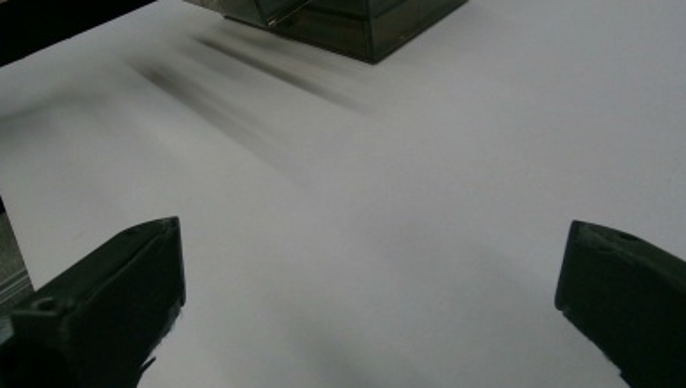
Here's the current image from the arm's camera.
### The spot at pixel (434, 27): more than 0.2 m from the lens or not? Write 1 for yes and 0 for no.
1

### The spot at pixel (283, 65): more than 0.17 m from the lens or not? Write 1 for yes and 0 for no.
1

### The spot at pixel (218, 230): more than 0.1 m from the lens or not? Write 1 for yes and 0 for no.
1

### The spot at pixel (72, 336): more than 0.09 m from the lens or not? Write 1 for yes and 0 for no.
0

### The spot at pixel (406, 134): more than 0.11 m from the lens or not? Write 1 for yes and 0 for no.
1

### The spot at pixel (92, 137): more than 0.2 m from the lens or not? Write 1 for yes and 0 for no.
1

